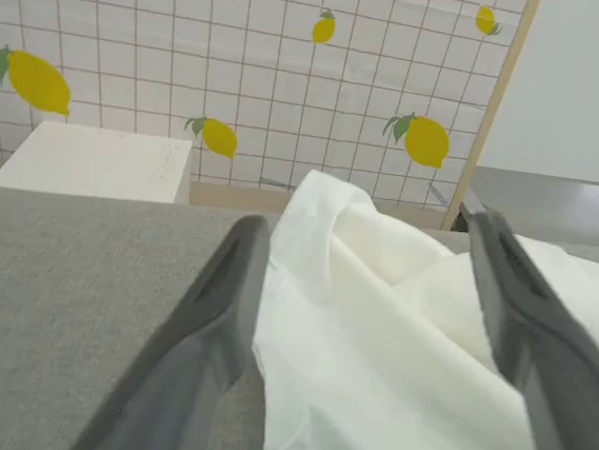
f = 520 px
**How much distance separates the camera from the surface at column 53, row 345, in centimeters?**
23.4 centimeters

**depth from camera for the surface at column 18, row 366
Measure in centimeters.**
22.3 centimeters

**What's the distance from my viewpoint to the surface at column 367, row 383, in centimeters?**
24.2 centimeters

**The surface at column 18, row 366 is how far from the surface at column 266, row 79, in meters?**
0.632 meters

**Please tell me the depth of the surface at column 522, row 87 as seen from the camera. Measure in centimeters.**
100.2 centimeters

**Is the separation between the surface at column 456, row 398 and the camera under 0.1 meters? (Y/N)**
N

